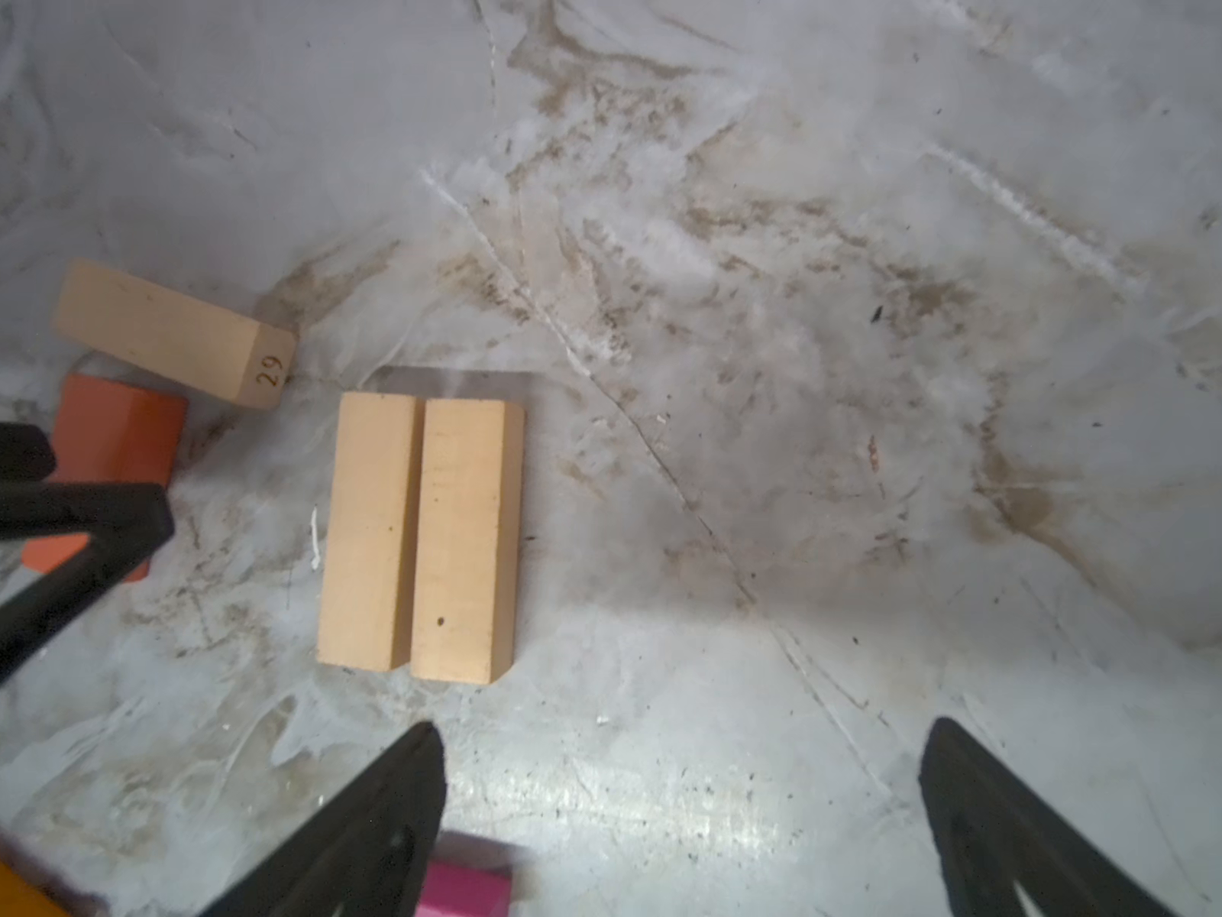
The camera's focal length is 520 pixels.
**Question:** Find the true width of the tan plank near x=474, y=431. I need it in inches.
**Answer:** 1.1 in

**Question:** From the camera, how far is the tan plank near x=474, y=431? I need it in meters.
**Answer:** 0.148 m

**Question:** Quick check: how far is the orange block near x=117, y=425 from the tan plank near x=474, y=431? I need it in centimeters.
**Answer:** 12.0 cm

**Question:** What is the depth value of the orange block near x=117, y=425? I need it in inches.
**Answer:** 6.4 in

